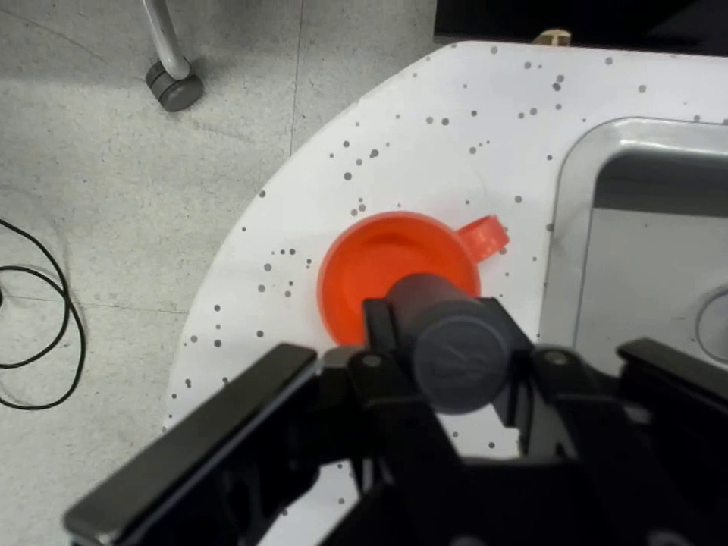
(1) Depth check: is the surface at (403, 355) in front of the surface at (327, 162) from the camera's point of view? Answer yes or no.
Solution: Yes.
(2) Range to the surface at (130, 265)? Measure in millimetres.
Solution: 815 millimeters.
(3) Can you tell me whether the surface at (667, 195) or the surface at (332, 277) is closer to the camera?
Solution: The surface at (332, 277).
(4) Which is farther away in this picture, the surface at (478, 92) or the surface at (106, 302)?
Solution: The surface at (106, 302).
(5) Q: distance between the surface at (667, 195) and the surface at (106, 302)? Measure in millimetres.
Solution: 760 millimeters.
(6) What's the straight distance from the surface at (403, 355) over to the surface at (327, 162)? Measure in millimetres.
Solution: 122 millimeters.
